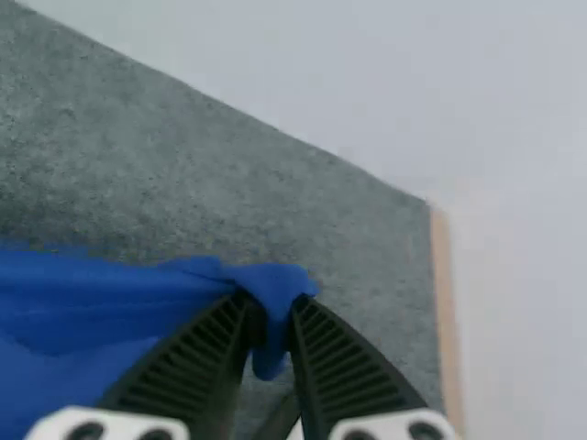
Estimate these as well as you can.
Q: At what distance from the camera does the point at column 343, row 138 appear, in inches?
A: 20.9 in
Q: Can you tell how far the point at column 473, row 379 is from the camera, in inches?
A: 20.1 in
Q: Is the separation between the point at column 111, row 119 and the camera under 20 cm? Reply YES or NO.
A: NO
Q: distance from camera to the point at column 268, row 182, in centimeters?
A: 47.9 cm
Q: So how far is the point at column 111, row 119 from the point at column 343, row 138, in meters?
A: 0.271 m
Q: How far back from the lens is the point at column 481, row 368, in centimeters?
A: 50.6 cm
